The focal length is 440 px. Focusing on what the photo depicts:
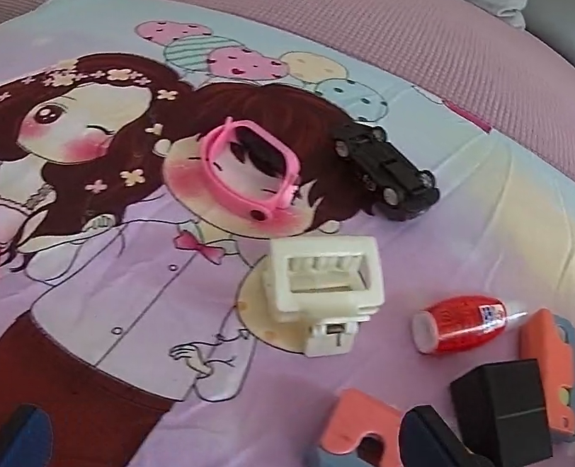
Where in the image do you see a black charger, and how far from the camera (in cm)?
(503,424), 15.9 cm

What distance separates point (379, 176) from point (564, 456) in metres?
0.19

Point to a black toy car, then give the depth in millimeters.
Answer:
[386,170], 243 millimeters

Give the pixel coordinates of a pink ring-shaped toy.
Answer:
(252, 170)

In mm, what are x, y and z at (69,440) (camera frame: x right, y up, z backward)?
(-83, -79, -138)

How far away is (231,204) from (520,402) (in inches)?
6.86

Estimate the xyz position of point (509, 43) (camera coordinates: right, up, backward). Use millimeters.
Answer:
(345, 295, -558)

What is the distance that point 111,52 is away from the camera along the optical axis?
0.989ft

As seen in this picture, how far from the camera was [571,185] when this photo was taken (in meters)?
0.34

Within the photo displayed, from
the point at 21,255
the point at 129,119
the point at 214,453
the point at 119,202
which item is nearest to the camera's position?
the point at 214,453

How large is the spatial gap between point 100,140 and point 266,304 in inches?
5.54

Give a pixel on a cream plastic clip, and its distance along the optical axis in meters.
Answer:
[326, 283], 0.189 meters

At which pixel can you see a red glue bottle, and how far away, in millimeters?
[457, 322], 195 millimeters

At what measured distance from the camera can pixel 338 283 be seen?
190 mm

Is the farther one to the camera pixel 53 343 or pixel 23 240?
pixel 23 240

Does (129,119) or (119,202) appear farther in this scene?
(129,119)

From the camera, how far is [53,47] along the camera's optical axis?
0.30 m

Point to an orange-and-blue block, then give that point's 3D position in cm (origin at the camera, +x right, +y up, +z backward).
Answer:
[358, 456], at (2.9, -8.2, -14.6)

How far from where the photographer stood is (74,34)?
320mm

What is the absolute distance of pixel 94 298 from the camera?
0.593 feet

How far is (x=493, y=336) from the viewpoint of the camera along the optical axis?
20.6 centimetres

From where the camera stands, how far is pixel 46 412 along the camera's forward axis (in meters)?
0.14

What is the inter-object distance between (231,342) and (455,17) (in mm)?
597
